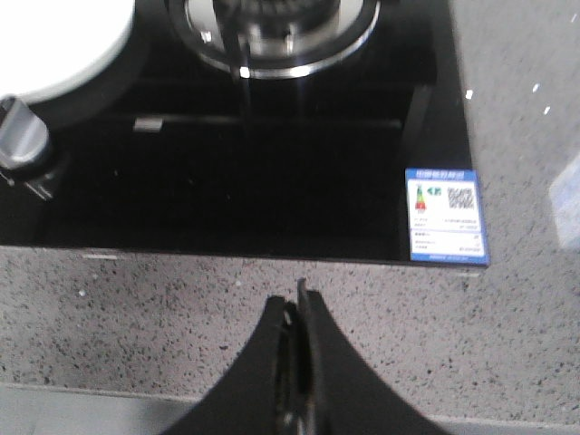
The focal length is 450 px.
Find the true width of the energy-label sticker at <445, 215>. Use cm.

About 4.7 cm.

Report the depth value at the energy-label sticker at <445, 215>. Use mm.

About 292 mm.

